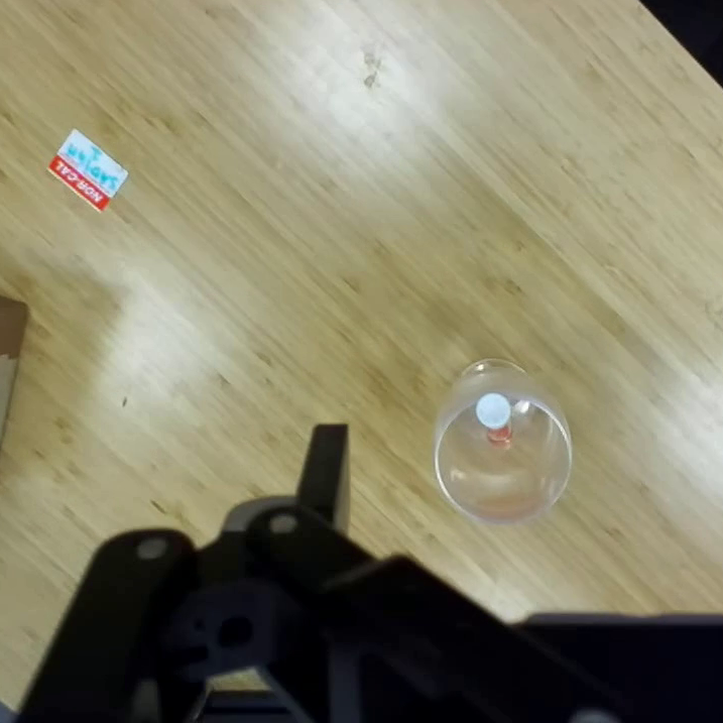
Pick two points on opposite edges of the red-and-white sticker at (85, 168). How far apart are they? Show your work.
Physical size ≈ 5.0 cm
Edges: (60, 148), (115, 193)
Size in the image = sqrt((115 - 60)^2 + (193 - 148)^2) = 71 px
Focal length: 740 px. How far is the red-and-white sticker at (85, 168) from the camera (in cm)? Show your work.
Distance from the camera = focal length * physical size / size in the image = 740 * 5.0 / 71 = 52.1 cm
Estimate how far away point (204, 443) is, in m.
0.585
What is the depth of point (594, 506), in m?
0.569
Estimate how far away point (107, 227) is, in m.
0.555
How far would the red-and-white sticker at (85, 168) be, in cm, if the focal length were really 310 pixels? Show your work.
Distance from the camera = focal length * physical size / size in the image = 310 * 5.0 / 71 = 21.8 cm
